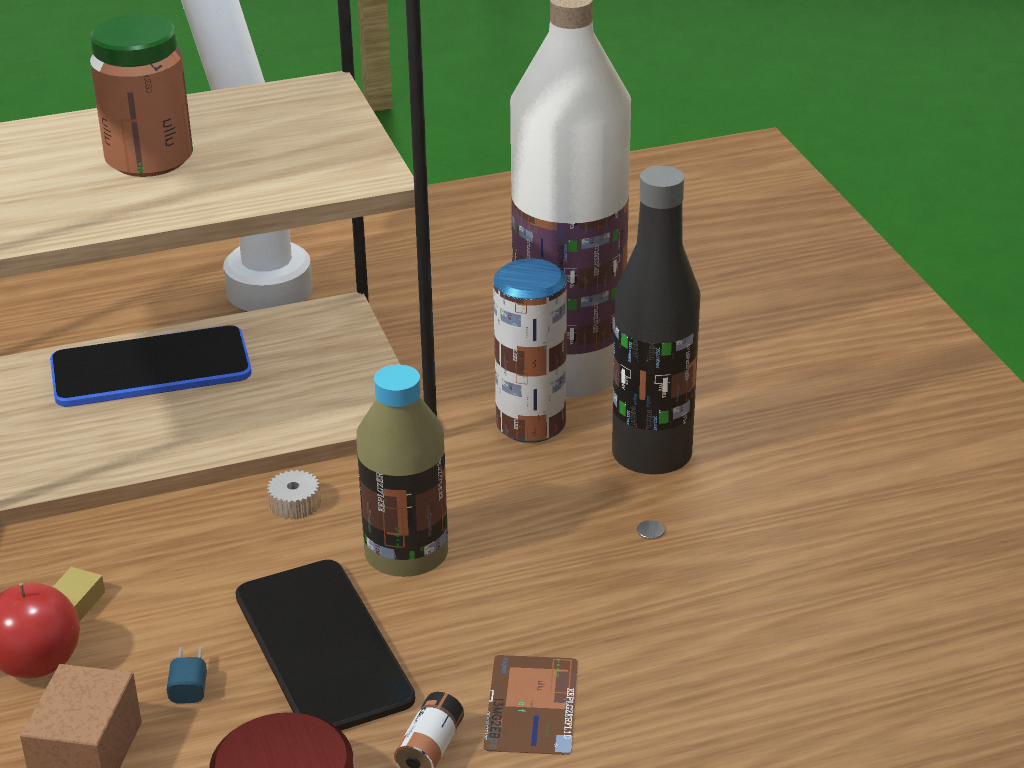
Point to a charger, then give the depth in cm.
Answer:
(187, 678), 121.6 cm

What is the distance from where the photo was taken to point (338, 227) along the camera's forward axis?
1.722 meters

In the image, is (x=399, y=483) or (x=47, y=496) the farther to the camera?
(x=47, y=496)

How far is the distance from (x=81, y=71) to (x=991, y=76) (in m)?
1.825

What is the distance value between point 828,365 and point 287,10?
9.271 feet

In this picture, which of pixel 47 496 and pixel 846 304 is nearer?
pixel 47 496

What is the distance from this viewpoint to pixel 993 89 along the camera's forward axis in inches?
149.26

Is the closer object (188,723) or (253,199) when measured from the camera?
(188,723)

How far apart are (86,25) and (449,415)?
285.7 cm

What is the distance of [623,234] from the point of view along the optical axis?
1.446 m

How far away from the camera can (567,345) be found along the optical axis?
1472mm

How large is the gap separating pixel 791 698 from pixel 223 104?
1.998 feet

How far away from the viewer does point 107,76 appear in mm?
1307

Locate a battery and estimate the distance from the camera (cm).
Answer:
[430, 732], 116.6 cm

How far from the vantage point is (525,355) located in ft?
4.599

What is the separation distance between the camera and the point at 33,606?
1219 millimetres

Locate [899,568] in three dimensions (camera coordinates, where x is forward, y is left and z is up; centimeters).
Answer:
(132.6, -26.6, -12.7)

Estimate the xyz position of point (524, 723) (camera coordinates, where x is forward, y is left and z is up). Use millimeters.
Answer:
(1205, -8, -212)

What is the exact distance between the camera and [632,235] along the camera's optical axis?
5.591 ft
